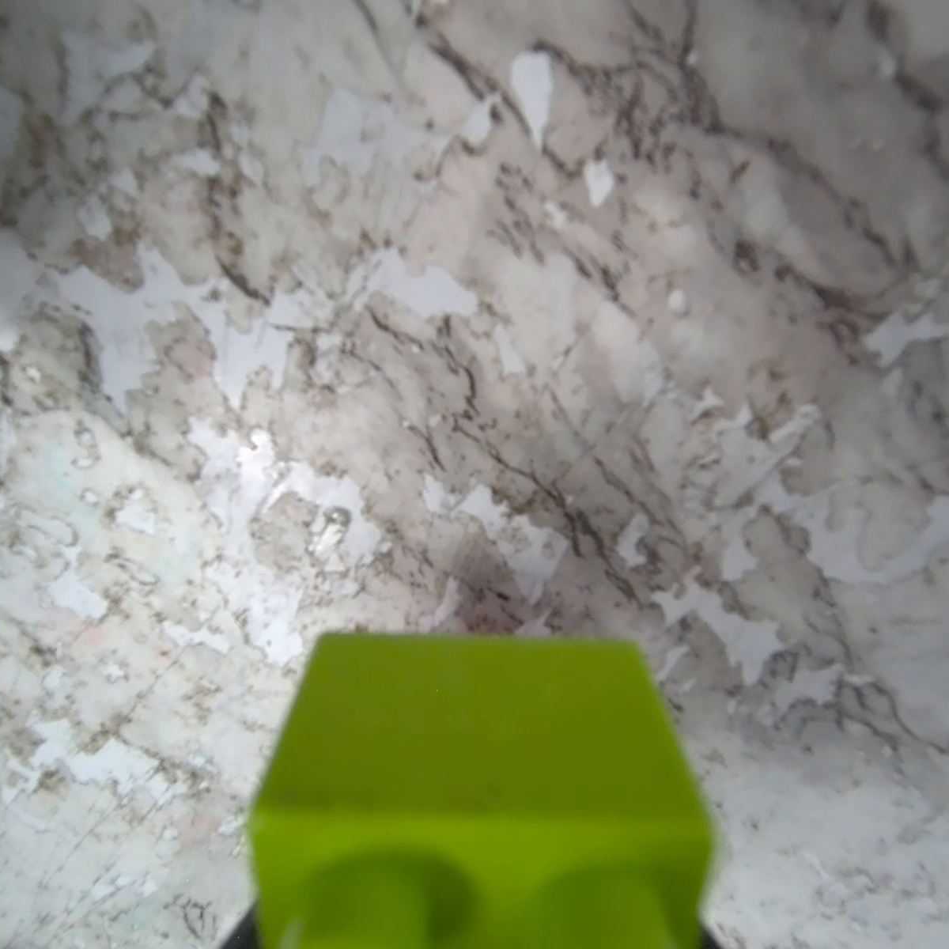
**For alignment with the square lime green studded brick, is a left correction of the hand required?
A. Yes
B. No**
B

